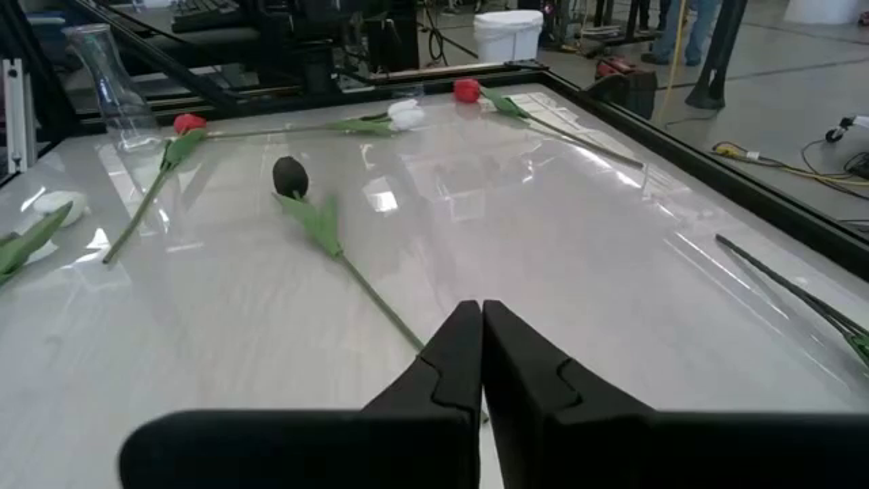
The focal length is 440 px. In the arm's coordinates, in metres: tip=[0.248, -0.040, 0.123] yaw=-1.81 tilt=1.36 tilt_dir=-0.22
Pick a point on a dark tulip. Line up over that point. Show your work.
Dark tulip: at (288, 171)
Where the gripper would land: below the image
Gap right in the image: about -0.160 m
Gap up in the image: about 0.303 m
Image right, in the arm's axes = (cos(yaw), sin(yaw)) = (cos(-1.81), sin(-1.81)) = (-0.237, -0.972)
Image up, in the arm's axes = (-sin(yaw), cos(yaw)) = (0.972, -0.237)
Move = gap right * image right + gap up * image up = -0.160 * (-0.237, -0.972) + 0.303 * (0.972, -0.237) = (0.332, 0.084) m
Target = tip + move = (0.248, -0.040) + (0.332, 0.084) = (0.580, 0.044) m
Distance to move = sqrt(0.332^2 + 0.084^2) = 0.342 m
Lined up before moving (within 0.02 m)? 0.342 >= 0.02, so no
